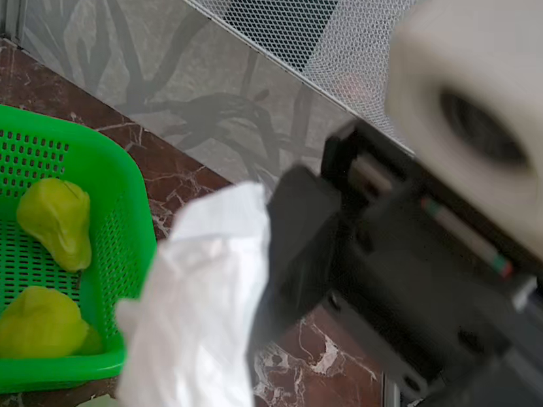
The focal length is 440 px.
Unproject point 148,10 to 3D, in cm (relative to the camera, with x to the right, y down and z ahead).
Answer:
(-18.4, -26.0, 69.3)

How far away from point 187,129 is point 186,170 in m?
0.113

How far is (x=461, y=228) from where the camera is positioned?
124 mm

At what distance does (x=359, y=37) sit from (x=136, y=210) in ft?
1.107

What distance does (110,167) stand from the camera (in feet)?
1.521

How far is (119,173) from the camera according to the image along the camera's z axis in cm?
45.8

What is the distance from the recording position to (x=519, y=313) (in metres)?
0.110

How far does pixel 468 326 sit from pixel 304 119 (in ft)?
2.050

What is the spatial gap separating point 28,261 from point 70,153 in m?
0.112

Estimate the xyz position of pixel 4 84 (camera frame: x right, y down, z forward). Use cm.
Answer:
(-35.7, -14.4, 60.7)

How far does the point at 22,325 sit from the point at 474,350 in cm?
33.0

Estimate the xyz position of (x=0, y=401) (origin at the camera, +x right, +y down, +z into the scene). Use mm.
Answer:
(-222, 152, 336)

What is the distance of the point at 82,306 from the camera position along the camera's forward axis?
0.425 metres

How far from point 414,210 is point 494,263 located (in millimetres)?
25

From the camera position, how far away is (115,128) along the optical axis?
65.9 centimetres

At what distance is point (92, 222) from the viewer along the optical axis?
0.481m

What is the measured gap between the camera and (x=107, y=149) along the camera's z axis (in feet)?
1.530

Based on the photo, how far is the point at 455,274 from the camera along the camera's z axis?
11.6 centimetres
